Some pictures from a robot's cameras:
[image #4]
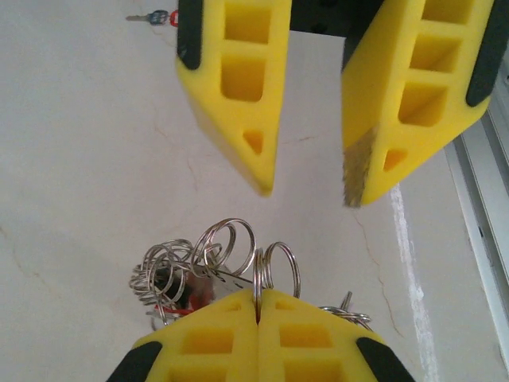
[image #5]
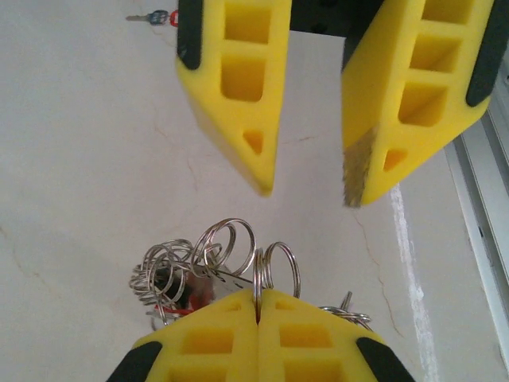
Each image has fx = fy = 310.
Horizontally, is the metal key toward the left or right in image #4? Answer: left
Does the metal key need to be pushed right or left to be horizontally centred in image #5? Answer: right
